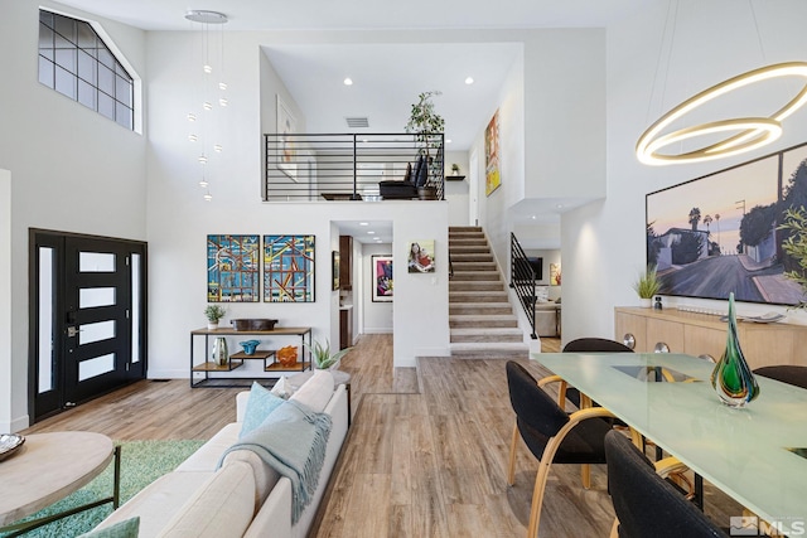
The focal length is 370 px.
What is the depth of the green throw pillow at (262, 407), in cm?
218.0
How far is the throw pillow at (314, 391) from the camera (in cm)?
251.5
